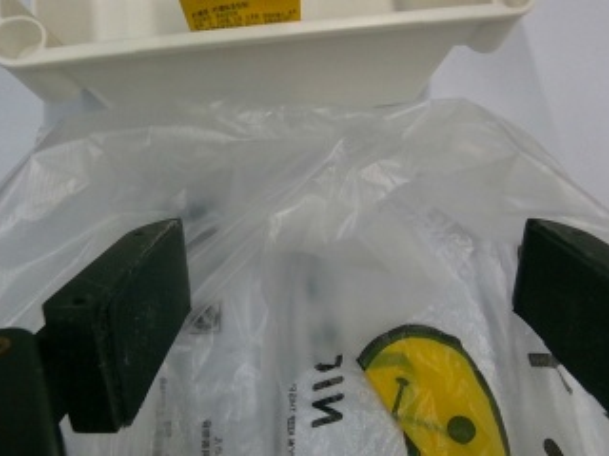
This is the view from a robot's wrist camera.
Question: So how far away from us is point 493,101 in this picture in cm? Just the number.
Answer: 22.7

Question: Distance of point 303,179 from the lens in cm? Just the number.
Answer: 16.4

Question: what's the real distance point 400,253 to point 301,352
Answer in cm. Just the number.
Answer: 6.5

Question: Compute the depth of point 301,352 in camera coordinates. Answer in cm. Just the number.
Answer: 18.9

Question: Distance of point 400,253 from the lens in cm? Just the number.
Answer: 19.6

Question: How far is it from point 303,179 over to point 90,215 in cm? Just the number.
Answer: 7.7

Question: What's the depth of point 368,56 in this frame in cm? Just the number.
Answer: 16.6

